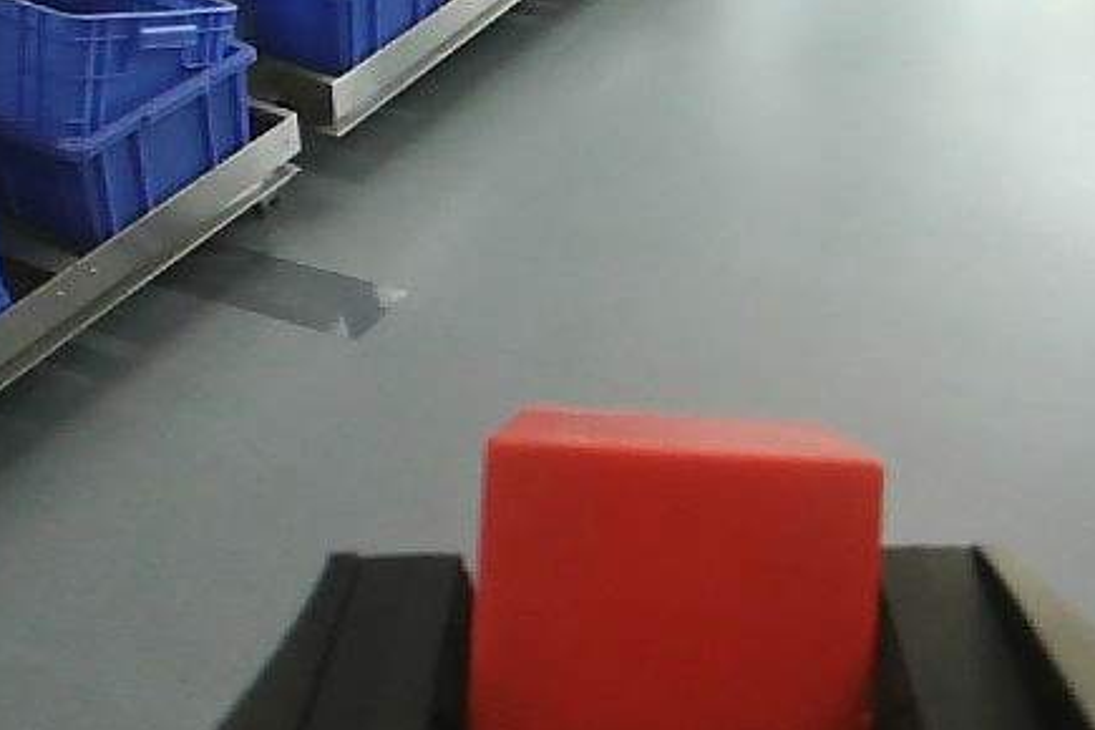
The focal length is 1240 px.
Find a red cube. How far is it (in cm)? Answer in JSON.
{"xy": [678, 590], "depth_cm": 10.2}
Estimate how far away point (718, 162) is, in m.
2.22
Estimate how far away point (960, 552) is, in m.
0.12
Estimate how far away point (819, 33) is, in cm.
266.3
